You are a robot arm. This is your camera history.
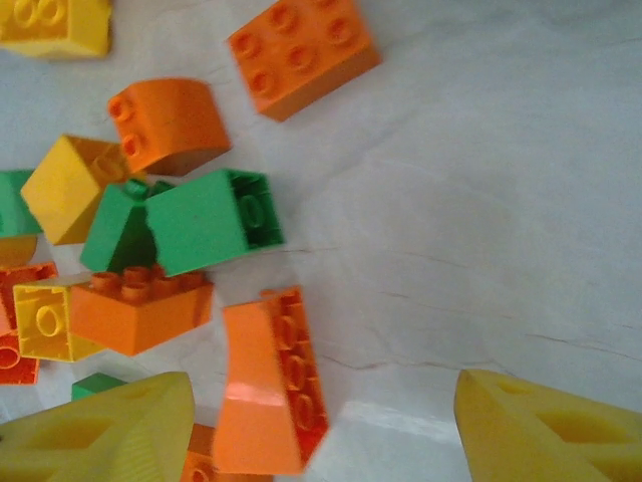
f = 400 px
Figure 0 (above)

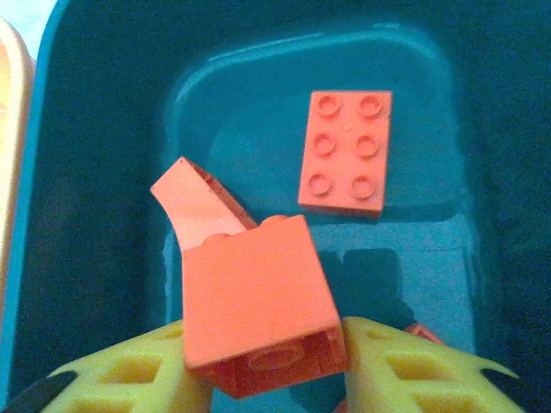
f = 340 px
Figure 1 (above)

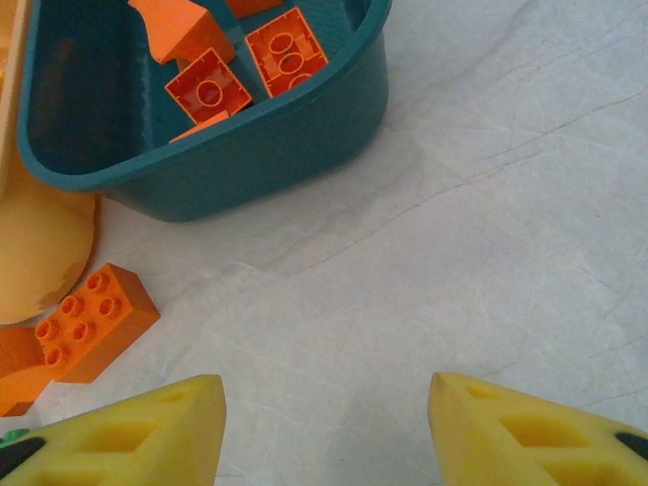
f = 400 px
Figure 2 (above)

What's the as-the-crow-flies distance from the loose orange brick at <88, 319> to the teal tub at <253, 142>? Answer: 11.4 cm
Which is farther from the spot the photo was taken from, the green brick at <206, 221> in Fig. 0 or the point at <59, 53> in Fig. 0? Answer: the point at <59, 53> in Fig. 0
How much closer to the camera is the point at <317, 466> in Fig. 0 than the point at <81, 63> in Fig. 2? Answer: 4.0 cm
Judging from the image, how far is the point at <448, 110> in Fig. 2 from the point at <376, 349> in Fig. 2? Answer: 11.2 cm
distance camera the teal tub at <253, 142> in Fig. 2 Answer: 14.6 cm
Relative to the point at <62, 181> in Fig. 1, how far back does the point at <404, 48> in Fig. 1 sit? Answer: 3.1 cm
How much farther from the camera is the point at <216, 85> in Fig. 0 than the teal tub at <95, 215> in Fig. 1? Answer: 4.0 cm
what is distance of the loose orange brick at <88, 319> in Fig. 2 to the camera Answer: 18.0 cm
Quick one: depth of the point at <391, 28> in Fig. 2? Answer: 21.0 cm
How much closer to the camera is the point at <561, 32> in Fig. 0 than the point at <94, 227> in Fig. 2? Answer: 10.0 cm
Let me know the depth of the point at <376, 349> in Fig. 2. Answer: 15.5 cm
